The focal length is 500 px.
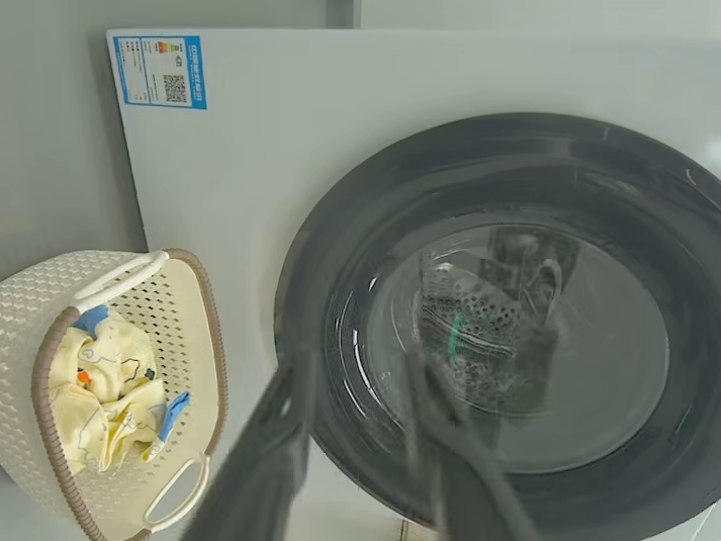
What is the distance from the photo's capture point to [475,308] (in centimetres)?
54.2

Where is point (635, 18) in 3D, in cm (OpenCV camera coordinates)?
(39.8, -36.5, 72.3)

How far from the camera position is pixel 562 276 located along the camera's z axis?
19.43 inches

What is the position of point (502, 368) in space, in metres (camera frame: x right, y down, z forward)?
(0.161, 0.112, 0.565)

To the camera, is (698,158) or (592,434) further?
(592,434)

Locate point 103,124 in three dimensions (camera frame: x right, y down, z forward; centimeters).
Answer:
(-30.2, -17.1, 58.2)

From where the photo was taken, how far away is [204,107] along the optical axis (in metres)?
0.49

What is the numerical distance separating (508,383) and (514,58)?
35.1 cm

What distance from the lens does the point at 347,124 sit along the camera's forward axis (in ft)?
1.49

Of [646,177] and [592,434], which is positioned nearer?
[646,177]

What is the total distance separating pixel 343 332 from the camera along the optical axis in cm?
54.0

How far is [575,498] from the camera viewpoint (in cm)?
52.8

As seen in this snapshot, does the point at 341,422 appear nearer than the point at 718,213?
No

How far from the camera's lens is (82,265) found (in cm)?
44.2

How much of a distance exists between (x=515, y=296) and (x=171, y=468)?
0.44m

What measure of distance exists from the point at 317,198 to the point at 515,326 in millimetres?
252

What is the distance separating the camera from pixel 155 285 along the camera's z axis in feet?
1.78

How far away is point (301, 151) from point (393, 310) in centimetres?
19.8

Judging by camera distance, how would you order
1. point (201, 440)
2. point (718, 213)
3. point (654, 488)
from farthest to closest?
point (201, 440)
point (654, 488)
point (718, 213)

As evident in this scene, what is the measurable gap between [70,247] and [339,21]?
569 mm

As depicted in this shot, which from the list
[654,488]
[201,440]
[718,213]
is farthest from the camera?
[201,440]

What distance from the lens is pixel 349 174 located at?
442mm

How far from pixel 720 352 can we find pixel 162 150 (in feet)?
1.85
